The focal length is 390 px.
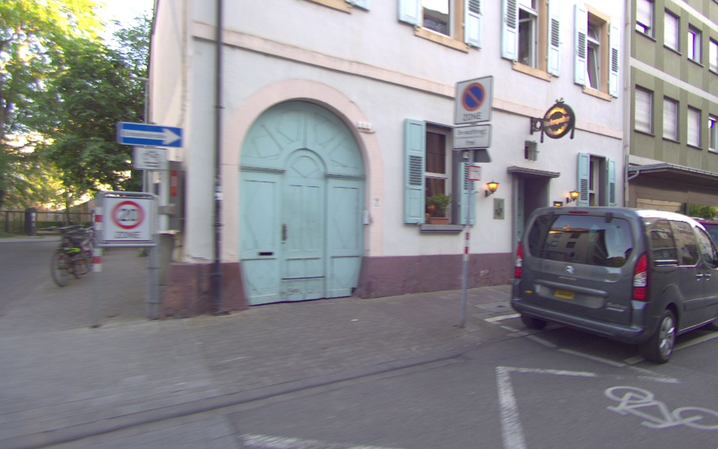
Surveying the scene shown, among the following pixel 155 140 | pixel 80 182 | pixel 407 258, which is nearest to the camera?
pixel 155 140

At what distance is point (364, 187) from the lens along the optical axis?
23.9 feet

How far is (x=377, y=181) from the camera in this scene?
24.1 feet

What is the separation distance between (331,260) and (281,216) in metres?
1.21

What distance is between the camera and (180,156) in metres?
5.89

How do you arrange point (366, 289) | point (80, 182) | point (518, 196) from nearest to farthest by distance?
1. point (366, 289)
2. point (518, 196)
3. point (80, 182)

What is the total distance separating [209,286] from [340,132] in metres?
3.40

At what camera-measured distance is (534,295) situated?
5277mm

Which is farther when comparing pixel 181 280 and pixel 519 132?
pixel 519 132

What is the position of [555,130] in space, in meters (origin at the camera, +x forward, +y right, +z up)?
(8.88, 4.49, 2.06)

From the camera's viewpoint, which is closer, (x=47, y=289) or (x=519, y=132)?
(x=47, y=289)

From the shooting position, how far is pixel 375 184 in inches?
287

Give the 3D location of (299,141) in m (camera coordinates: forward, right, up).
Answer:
(6.74, -1.01, 1.36)

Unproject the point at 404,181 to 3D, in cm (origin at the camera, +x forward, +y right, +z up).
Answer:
(759, 89, 80)

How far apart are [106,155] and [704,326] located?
1884 cm

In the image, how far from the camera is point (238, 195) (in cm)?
623

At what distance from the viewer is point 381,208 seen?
7362 millimetres

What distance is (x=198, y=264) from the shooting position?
575 cm

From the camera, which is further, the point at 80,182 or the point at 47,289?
the point at 80,182

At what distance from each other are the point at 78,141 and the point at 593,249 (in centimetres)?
1898

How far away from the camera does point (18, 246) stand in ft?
55.6

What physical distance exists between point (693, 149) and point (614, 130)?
5.82m

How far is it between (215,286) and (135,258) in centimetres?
771
